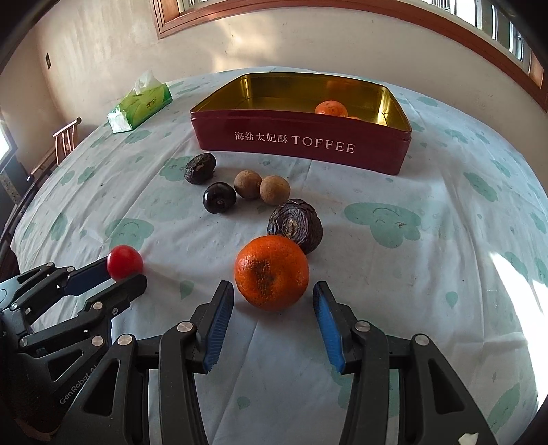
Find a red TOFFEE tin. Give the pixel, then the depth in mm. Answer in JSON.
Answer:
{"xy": [301, 140], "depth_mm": 188}

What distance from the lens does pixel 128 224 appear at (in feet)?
0.57

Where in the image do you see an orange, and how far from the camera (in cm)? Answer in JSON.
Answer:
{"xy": [271, 272], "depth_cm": 10.2}

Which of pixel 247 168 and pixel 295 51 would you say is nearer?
pixel 247 168

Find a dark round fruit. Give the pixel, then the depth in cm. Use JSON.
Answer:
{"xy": [219, 197], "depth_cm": 15.7}

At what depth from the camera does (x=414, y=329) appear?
103mm

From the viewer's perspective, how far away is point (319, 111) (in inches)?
8.58

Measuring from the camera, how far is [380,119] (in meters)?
0.26

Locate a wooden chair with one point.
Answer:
(63, 137)

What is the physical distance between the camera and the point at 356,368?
0.199ft

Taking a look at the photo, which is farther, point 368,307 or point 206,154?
point 206,154

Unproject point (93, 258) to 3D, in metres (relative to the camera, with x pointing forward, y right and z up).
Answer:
(0.155, -0.181, -0.027)

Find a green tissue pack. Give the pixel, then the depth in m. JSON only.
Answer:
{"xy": [140, 105], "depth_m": 0.310}

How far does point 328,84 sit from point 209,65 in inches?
25.29

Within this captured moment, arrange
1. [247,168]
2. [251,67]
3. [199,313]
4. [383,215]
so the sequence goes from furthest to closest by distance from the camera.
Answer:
1. [251,67]
2. [247,168]
3. [383,215]
4. [199,313]

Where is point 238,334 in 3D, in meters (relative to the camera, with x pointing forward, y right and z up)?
(0.115, -0.021, -0.061)

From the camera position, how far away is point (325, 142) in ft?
0.60

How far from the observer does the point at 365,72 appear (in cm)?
45.7

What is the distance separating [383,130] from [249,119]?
0.410 feet

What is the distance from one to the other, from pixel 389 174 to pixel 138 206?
10.19 inches

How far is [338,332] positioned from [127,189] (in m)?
0.26

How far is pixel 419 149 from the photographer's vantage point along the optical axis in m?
0.21
